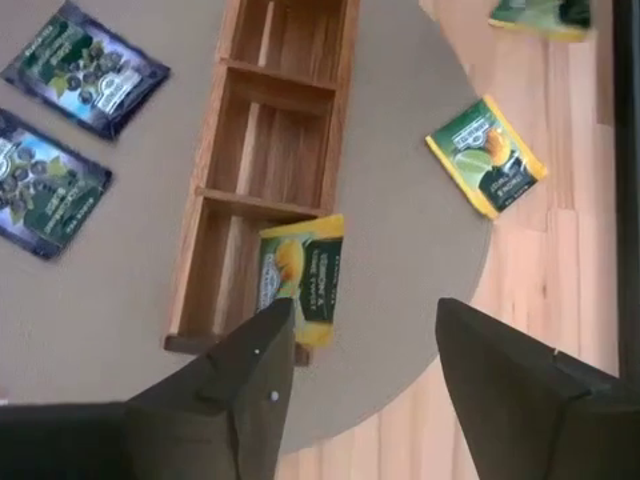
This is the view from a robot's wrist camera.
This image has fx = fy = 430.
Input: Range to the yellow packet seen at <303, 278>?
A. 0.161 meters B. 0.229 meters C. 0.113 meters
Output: B
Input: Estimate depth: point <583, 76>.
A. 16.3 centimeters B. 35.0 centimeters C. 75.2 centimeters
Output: B
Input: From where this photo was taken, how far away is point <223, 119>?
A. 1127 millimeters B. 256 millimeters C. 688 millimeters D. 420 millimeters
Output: B
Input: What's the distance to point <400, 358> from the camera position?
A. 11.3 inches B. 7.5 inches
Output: A
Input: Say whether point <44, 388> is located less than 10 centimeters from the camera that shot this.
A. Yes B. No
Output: B
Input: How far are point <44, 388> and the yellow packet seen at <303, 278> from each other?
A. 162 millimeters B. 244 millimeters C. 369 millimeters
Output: A
